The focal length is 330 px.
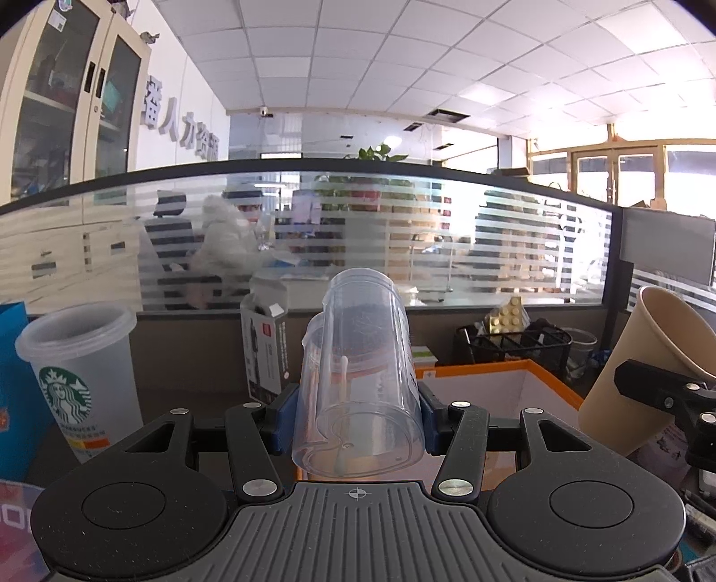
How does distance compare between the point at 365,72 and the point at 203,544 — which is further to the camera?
the point at 365,72

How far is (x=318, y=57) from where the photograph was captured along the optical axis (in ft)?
8.441

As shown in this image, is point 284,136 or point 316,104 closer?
point 316,104

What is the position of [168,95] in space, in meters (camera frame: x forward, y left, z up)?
(1.925, 1.513, 1.691)

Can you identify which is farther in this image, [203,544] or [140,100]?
[140,100]

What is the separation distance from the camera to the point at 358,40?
2233mm

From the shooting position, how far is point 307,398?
4.46 inches

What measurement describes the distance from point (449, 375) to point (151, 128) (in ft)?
8.228

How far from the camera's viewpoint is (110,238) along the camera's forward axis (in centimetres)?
39.6

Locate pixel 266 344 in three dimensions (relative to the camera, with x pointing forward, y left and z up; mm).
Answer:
(418, 119, -45)

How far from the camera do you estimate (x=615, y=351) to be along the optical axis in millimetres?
150

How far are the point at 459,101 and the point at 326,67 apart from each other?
1.829 metres

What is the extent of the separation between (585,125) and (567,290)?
4.746 metres

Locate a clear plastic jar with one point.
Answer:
[358,379]

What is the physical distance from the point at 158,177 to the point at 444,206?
0.423m

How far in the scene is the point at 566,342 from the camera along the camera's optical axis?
1.539 ft

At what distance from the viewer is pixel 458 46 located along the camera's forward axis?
85.85 inches

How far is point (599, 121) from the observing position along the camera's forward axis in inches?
122.02
